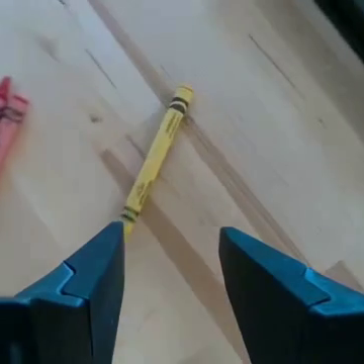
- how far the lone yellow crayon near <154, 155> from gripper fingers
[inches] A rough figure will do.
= 3
